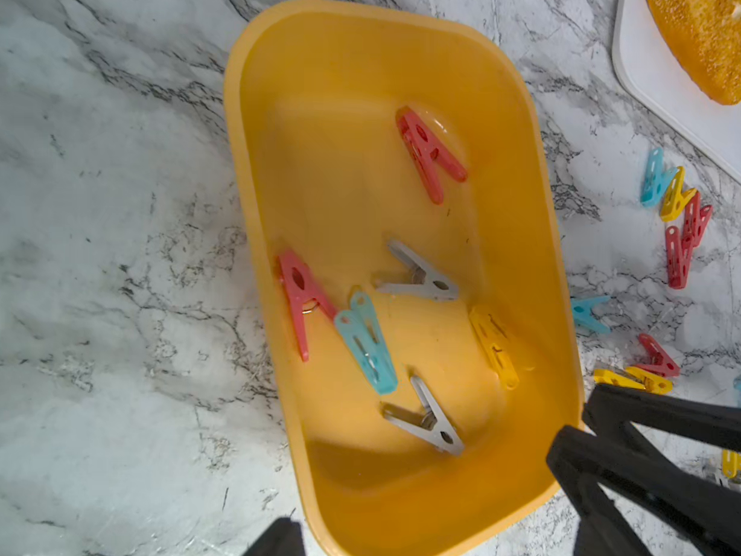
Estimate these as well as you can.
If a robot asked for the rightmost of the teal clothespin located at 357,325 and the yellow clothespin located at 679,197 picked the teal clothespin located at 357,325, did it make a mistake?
yes

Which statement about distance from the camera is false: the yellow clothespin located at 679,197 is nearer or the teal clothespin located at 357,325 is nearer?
the yellow clothespin is nearer

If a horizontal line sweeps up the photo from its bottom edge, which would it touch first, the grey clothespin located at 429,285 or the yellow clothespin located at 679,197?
the grey clothespin

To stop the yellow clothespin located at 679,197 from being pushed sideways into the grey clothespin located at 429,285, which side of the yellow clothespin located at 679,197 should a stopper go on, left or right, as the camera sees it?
left

